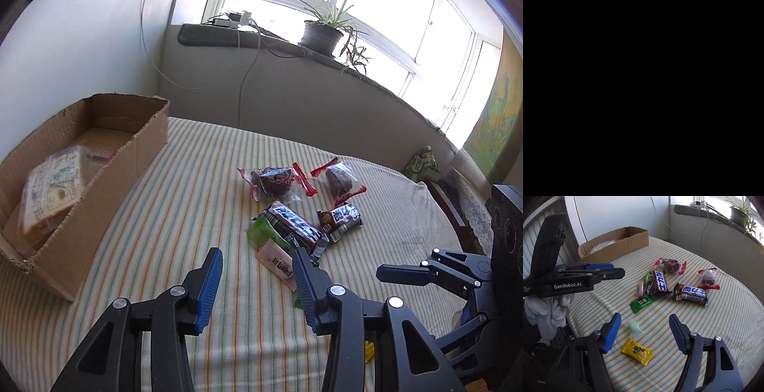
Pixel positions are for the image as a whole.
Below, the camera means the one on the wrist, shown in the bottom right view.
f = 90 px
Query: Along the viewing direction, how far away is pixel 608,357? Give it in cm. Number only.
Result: 11.8
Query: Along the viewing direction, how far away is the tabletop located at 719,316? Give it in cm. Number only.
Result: 14.3
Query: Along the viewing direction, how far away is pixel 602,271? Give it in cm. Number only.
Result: 12.6
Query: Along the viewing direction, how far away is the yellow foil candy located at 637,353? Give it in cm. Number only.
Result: 11.5
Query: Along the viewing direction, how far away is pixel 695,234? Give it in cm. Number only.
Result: 48.1
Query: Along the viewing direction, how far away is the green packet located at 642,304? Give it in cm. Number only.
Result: 17.2
